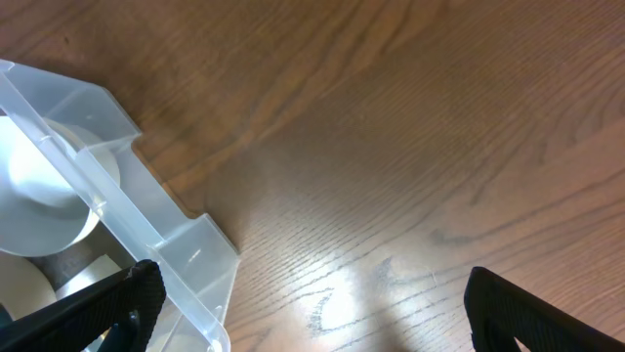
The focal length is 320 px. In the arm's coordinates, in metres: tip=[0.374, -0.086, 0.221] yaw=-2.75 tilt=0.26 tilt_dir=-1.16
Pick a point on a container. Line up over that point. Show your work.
Container: pixel (187, 242)
Spot straight below the gripper: (312, 171)
Gap right in the picture ≈ -0.112 m
Gap up in the picture ≈ -0.060 m
Picture right, in the arm's axes = (cos(yaw), sin(yaw)) = (cos(-2.75), sin(-2.75)) = (-0.924, -0.382)
Picture up, in the arm's axes = (-sin(yaw), cos(yaw)) = (0.382, -0.924)
Move = gap right × picture right + gap up × picture up = -0.112 × (-0.924, -0.382) + (-0.060) × (0.382, -0.924) = (0.081, 0.098) m
Target = tip + move = (0.374, -0.086) + (0.081, 0.098) = (0.455, 0.012) m
Length of the move = √(0.081² + 0.098²) = 0.127 m
Lined up to begin with (within 0.02 m)? 0.127 ≥ 0.02, so no
